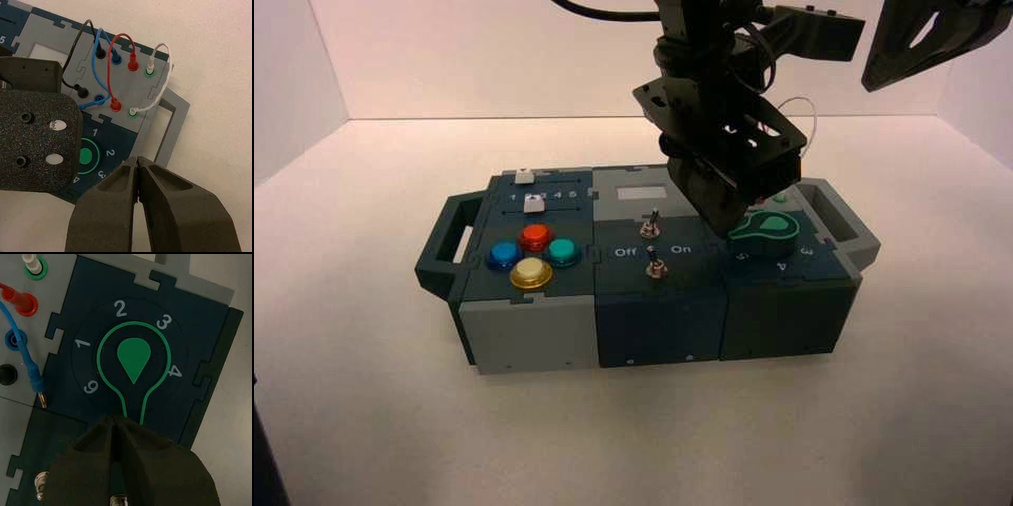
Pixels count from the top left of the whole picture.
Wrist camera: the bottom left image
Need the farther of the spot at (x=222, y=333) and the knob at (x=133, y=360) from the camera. That's the spot at (x=222, y=333).
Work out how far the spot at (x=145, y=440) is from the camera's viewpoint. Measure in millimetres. The spot at (x=145, y=440) sits about 99 millimetres away.
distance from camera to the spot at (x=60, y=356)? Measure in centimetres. Roughly 15.0 centimetres.
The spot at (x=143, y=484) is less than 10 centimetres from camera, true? yes
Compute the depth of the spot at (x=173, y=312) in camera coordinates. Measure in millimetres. The spot at (x=173, y=312) sits about 154 millimetres away.
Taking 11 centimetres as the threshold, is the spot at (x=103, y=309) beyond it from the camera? yes
